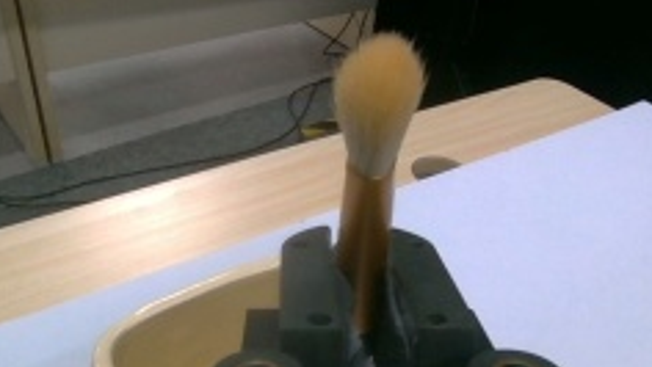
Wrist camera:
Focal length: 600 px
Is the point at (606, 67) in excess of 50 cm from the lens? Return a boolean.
true
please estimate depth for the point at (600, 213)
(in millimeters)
439 mm
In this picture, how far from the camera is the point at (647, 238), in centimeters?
42.2 cm
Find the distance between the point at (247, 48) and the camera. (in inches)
78.8 in
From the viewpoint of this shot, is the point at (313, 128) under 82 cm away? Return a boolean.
false
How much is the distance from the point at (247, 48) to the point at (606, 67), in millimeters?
1140 mm
